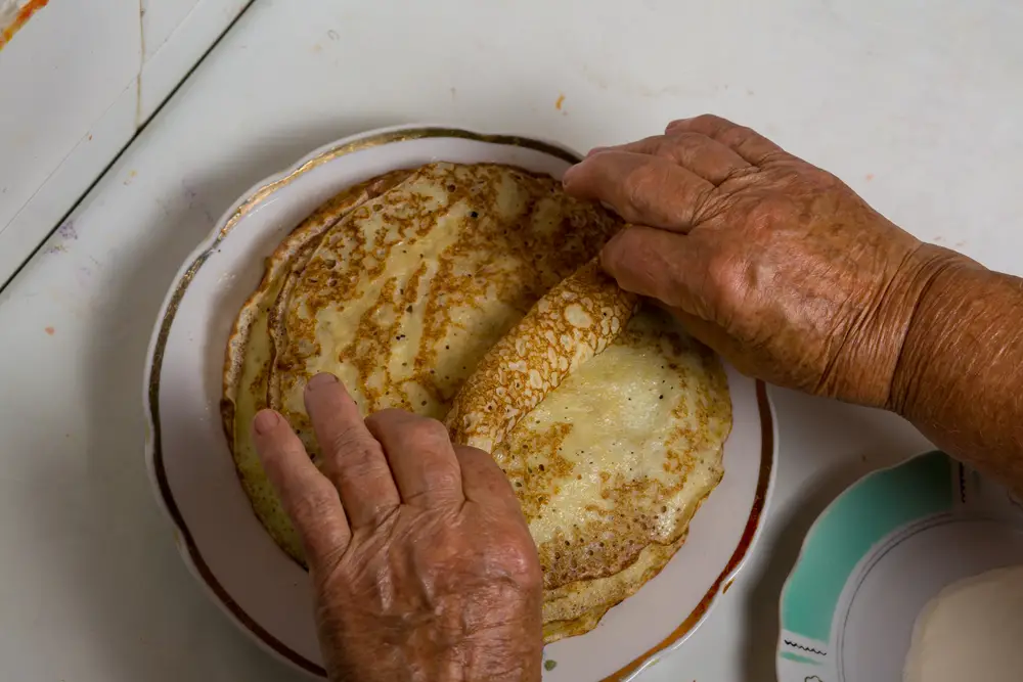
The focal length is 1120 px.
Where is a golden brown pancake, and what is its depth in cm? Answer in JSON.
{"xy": [504, 364], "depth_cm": 42.2}
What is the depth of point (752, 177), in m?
0.437
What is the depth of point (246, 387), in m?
0.462
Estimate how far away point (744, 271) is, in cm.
42.0
